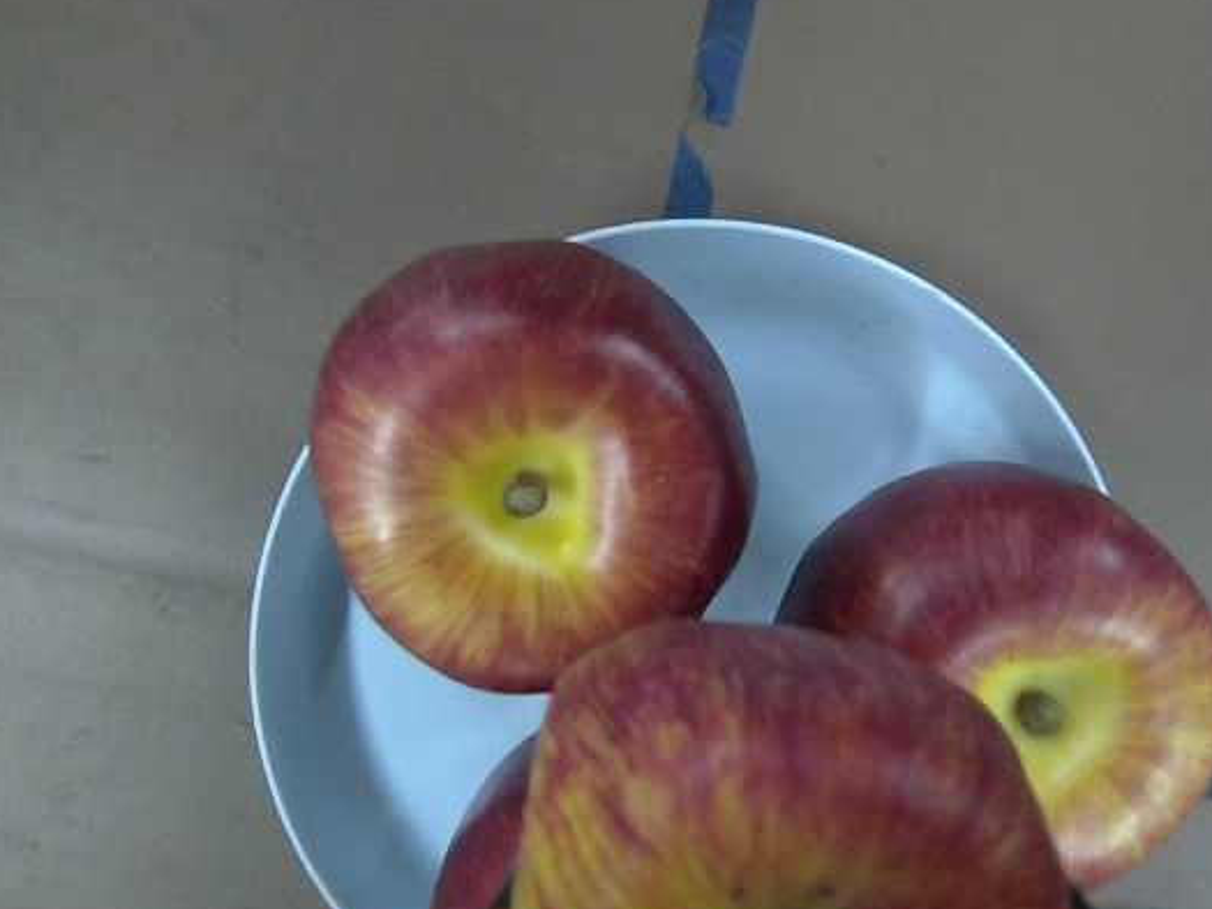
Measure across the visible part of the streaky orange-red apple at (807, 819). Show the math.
Actual size ≈ 5.7 cm
Edges: (525, 819), (1042, 819)
Size in pixels = 1042 − 525 = 517 px
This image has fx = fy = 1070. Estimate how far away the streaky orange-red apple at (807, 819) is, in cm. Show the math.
Distance = focal length × actual size ÷ size in pixels = 1070 × 5.7 ÷ 517 = 11.8 cm
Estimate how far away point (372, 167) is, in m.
0.227
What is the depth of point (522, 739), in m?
0.233
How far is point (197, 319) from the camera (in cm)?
23.0
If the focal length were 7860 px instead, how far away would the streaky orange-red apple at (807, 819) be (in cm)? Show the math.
Distance = focal length × actual size ÷ size in pixels = 7860 × 5.7 ÷ 517 = 86.7 cm
